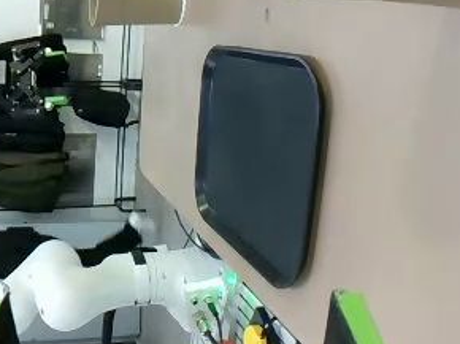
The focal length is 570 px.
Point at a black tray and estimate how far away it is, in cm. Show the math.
Position in the image: (260, 97)
Opposite edges: (250, 261), (267, 53)
Size in the image = sqrt((267 - 250)^2 + (261 - 53)^2) = 209 px
Real size ≈ 26.3 cm
Depth = focal length * real size / size in the image = 570 * 26.3 / 209 = 71.7 cm
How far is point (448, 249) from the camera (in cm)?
39.4
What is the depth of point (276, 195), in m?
0.669
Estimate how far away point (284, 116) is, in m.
0.645
